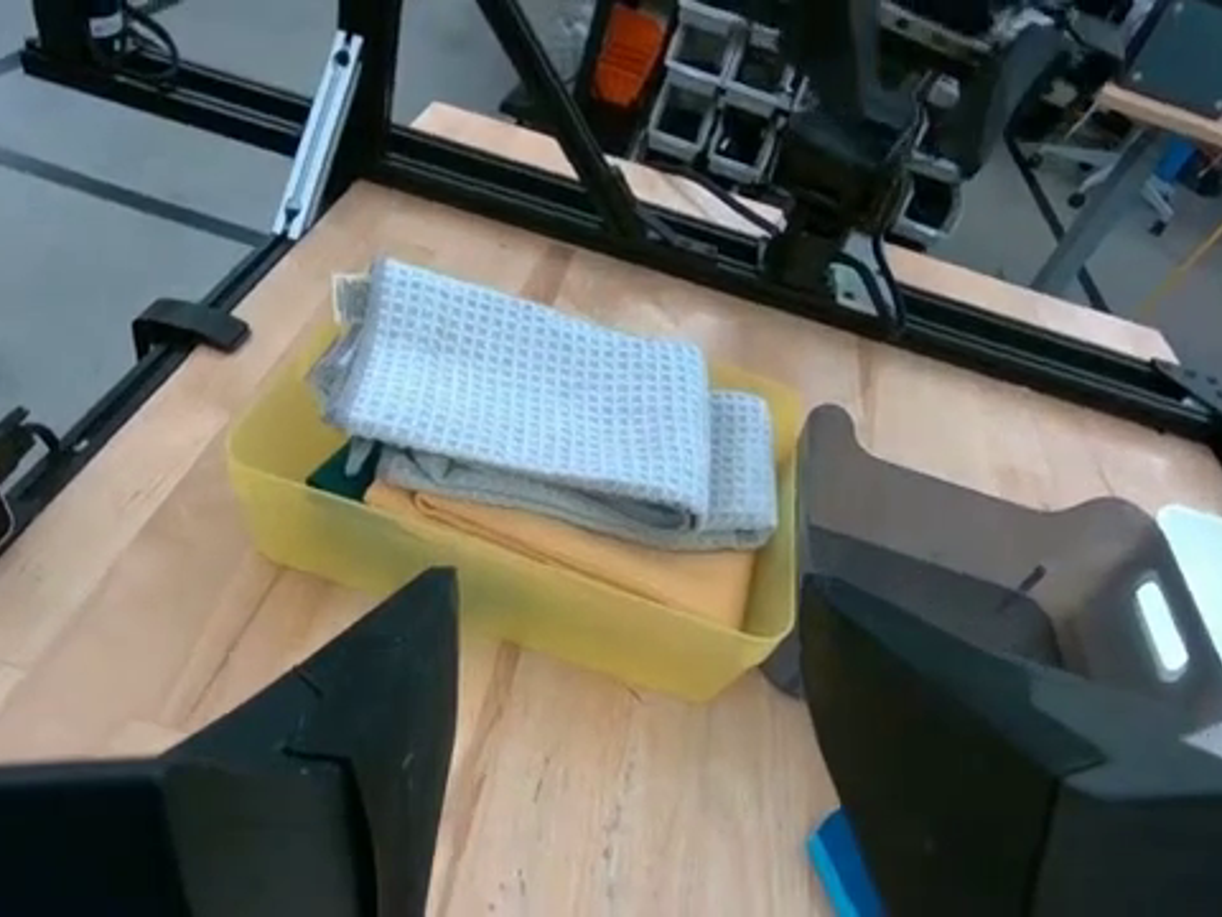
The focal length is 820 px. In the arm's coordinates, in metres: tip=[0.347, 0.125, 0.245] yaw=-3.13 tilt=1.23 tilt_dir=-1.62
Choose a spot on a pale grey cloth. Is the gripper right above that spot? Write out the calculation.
Pale grey cloth: at (535, 411)
Where the gripper would land: below the picture
Gap right in the picture: about 0.005 m
Gap up in the picture: about 0.248 m
Picture right, in the arm's axes = (cos(yaw), sin(yaw)) = (cos(-3.13), sin(-3.13)) = (-1.000, -0.012)
Picture up, in the arm's axes = (-sin(yaw), cos(yaw)) = (0.012, -1.000)
Move = gap right * picture right + gap up * picture up = 0.005 * (-1.000, -0.012) + 0.248 * (0.012, -1.000) = (-0.002, -0.248) m
Goal = tip + move = (0.347, 0.125) + (-0.002, -0.248) = (0.345, -0.123) m
Length of the move = sqrt((-0.002)^2 + (-0.248)^2) = 0.248 m
Lined up (within 0.02 m)? 0.248 >= 0.02, so no
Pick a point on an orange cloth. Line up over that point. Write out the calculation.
Orange cloth: at (698, 582)
Where the gripper would land: below the picture
Gap right in the picture: about 0.091 m
Gap up in the picture: about 0.190 m
Picture right, in the arm's axes = (cos(yaw), sin(yaw)) = (cos(-3.13), sin(-3.13)) = (-1.000, -0.012)
Picture up, in the arm's axes = (-sin(yaw), cos(yaw)) = (0.012, -1.000)
Move = gap right * picture right + gap up * picture up = 0.091 * (-1.000, -0.012) + 0.190 * (0.012, -1.000) = (-0.089, -0.191) m
Goal = tip + move = (0.347, 0.125) + (-0.089, -0.191) = (0.258, -0.066) m
Length of the move = sqrt((-0.089)^2 + (-0.191)^2) = 0.211 m
Lined up to begin with (within 0.02 m)? 0.211 >= 0.02, so no
